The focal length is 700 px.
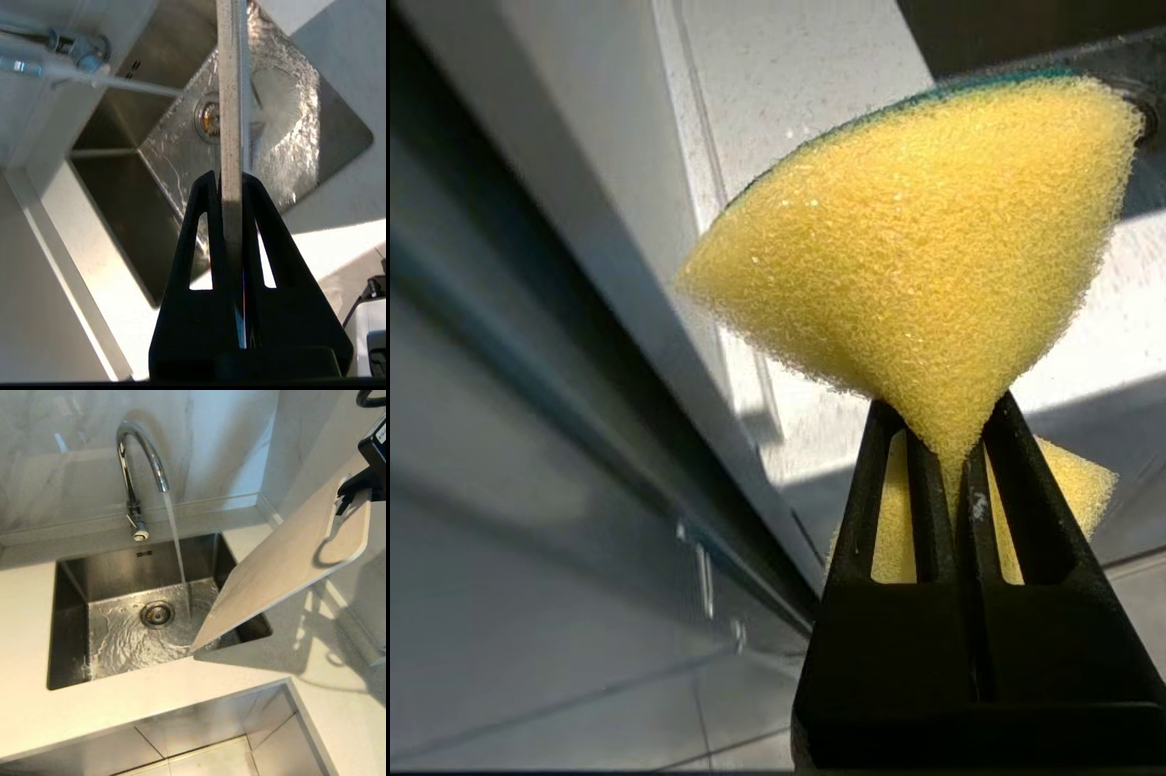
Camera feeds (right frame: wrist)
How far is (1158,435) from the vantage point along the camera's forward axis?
17.34 inches

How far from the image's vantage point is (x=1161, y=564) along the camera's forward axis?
3.028 ft

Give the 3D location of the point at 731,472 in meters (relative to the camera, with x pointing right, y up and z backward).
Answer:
(-0.022, -0.042, -0.359)

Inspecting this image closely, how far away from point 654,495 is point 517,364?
0.097 m

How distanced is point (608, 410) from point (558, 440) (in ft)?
0.080

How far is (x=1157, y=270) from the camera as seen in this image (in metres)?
0.363

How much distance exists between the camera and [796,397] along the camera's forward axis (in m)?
0.372

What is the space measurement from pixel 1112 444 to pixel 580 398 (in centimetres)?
34.5

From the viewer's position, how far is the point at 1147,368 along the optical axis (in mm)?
339

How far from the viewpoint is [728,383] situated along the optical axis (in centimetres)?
32.0

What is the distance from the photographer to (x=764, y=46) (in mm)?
503

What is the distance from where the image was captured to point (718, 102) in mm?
481

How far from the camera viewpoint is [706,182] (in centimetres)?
39.3

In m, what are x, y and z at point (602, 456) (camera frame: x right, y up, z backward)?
(-0.055, -0.022, -0.237)

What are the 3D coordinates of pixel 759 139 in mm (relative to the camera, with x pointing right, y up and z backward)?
(-10, 160, -459)

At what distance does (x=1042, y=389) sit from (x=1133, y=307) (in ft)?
0.240
